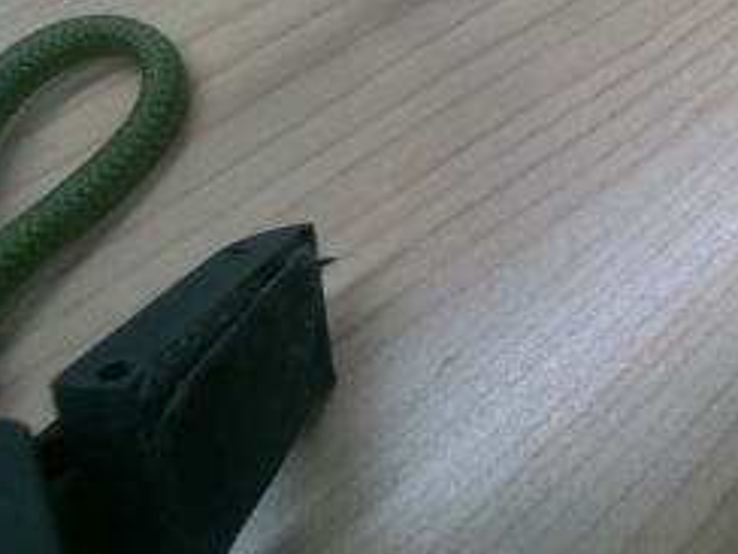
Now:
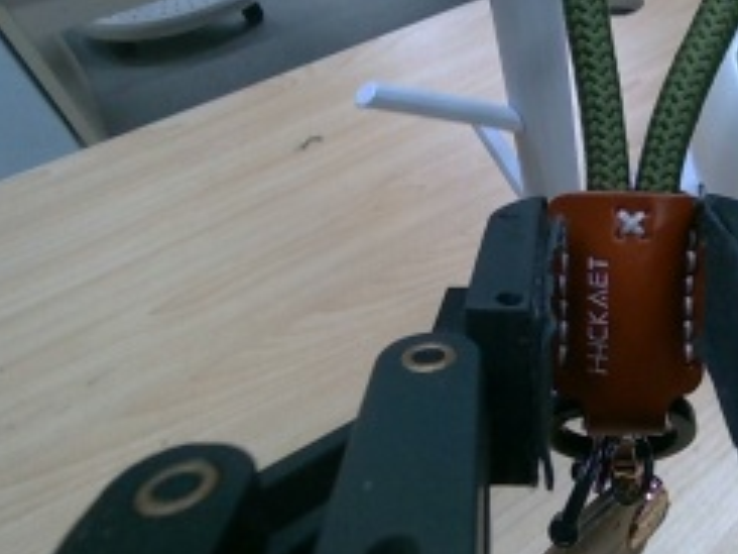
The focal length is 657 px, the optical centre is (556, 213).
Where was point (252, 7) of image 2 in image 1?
out of view
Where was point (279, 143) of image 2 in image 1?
out of view
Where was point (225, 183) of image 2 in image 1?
out of view
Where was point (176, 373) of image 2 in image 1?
out of view
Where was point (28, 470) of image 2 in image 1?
out of view
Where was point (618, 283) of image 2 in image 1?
moved
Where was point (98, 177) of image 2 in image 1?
out of view
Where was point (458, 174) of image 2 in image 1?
out of view
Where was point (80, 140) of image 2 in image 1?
out of view
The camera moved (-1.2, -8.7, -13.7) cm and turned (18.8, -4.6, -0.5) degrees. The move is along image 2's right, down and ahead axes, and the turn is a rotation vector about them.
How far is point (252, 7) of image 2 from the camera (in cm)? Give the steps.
In image 1: out of view, so can't triangulate
Depth by eye: about 184.2 cm
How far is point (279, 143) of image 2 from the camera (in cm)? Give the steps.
In image 1: out of view, so can't triangulate
Depth by eye: about 43.3 cm
